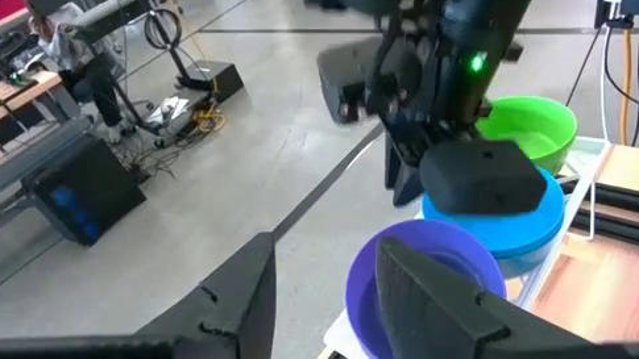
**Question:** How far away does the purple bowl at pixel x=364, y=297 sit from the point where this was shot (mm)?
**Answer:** 373 mm.

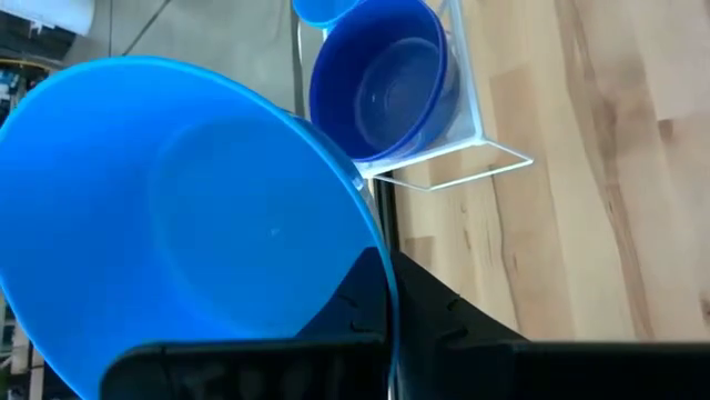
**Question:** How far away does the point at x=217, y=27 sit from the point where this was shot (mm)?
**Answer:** 2716 mm.

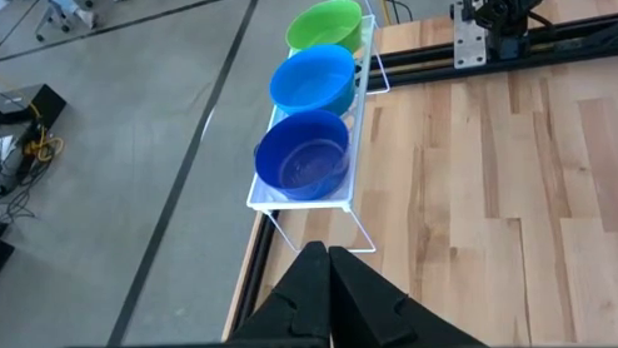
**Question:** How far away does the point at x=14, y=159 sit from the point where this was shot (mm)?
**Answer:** 2730 mm.

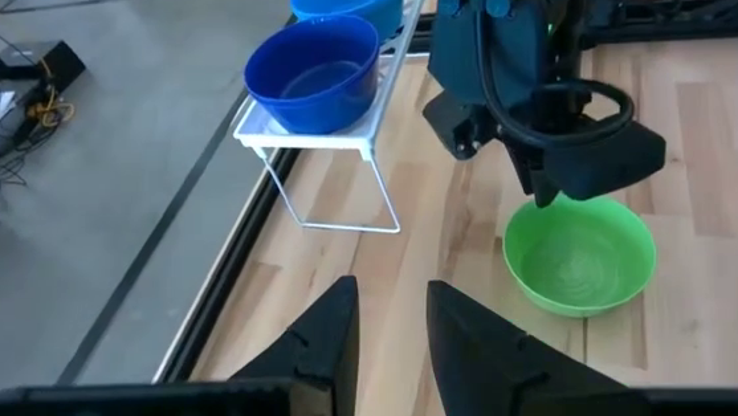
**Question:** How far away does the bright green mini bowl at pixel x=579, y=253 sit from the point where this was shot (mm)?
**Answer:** 410 mm.

